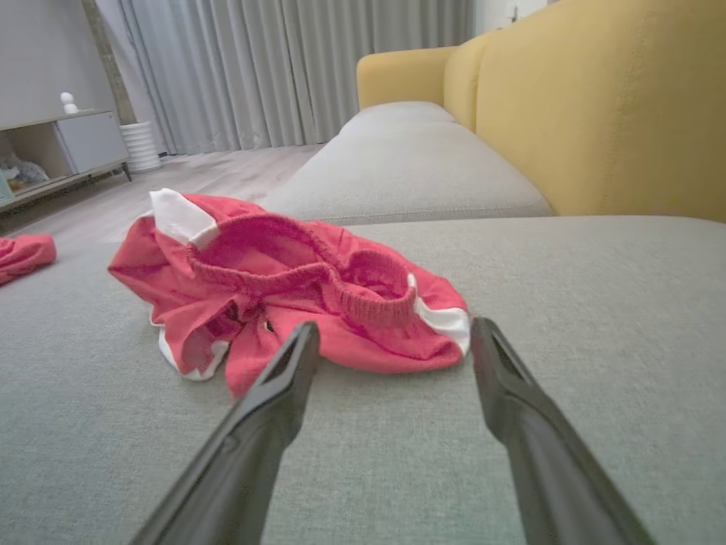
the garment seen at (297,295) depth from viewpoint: 0.25 metres
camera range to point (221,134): 3.86 metres
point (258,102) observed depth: 3.70 metres
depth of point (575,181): 0.62 metres
